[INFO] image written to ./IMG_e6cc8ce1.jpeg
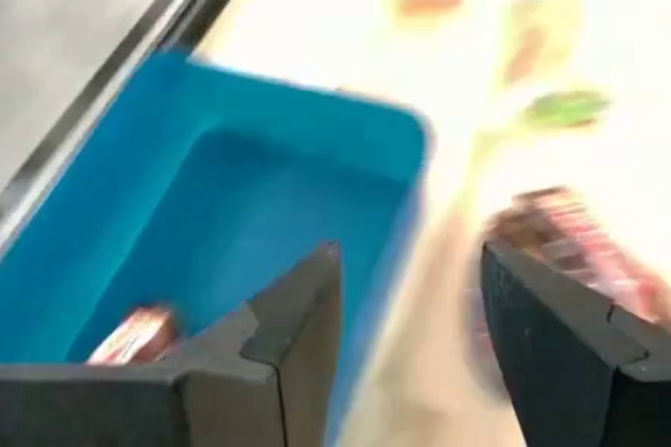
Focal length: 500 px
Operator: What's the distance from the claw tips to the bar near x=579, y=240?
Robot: about 0.164 metres
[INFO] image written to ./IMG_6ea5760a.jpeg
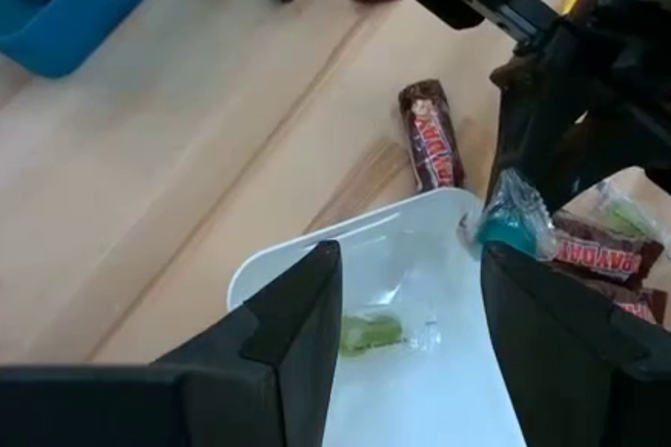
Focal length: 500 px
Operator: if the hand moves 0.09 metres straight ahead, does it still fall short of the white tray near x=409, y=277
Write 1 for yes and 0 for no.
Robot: 1
